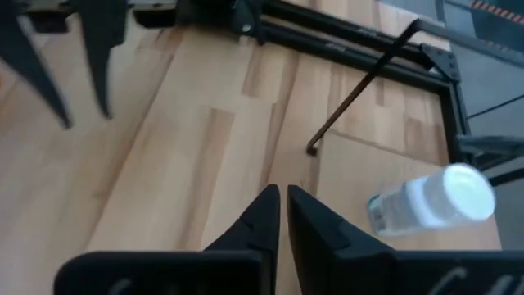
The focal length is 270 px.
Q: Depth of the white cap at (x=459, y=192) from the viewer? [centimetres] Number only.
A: 17.3
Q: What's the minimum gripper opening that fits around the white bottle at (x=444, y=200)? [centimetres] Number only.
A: 3.6
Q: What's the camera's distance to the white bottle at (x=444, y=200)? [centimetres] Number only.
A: 17.4
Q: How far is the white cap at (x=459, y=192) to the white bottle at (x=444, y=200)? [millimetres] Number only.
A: 10
